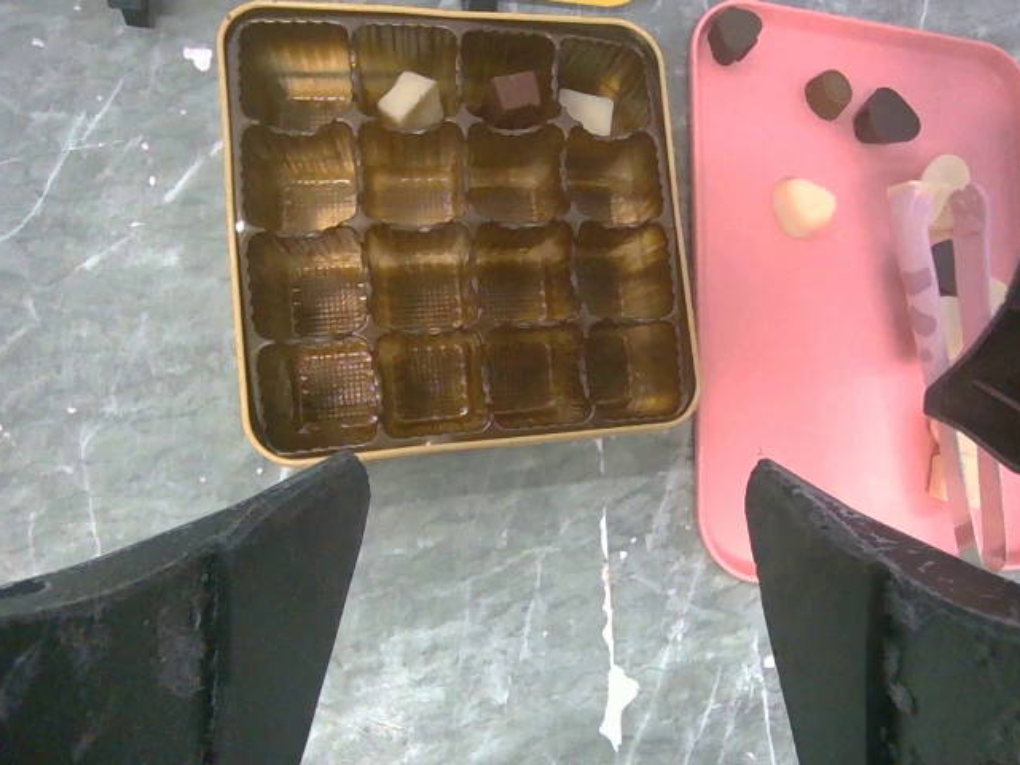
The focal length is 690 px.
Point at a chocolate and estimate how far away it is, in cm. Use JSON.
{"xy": [885, 118], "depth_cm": 37.7}
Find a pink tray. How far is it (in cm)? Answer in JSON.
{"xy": [810, 367], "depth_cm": 36.8}
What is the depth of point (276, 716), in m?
0.11
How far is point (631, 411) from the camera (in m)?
0.31
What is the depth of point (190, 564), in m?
0.09
